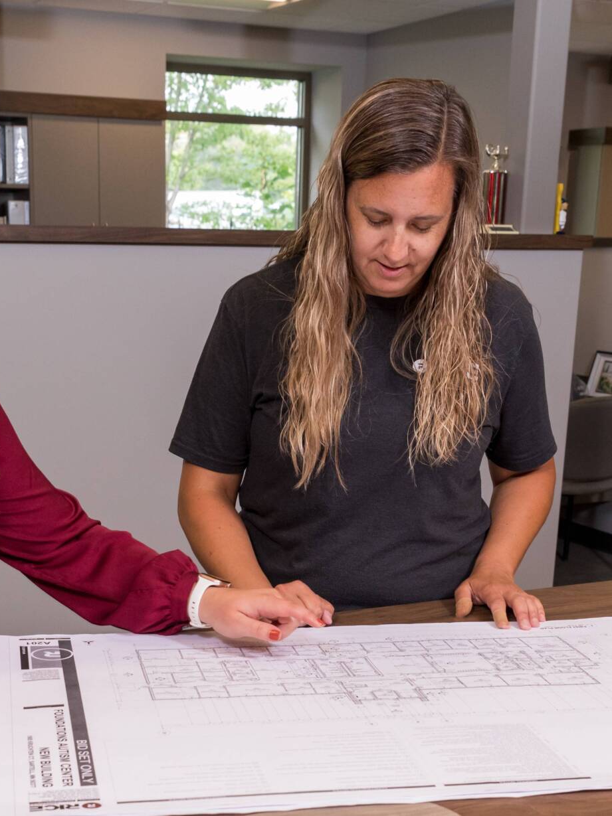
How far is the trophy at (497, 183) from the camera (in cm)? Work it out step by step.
Edges: (493, 144), (500, 232)
Actual span ≈ 29.4 cm
Span in the image = sqrt((500 - 493)^2 + (232 - 144)^2) = 88 px
Focal length ≈ 1000 px
Depth = focal length * actual span / span in the image = 1000 * 29.4 / 88 = 334.1 cm
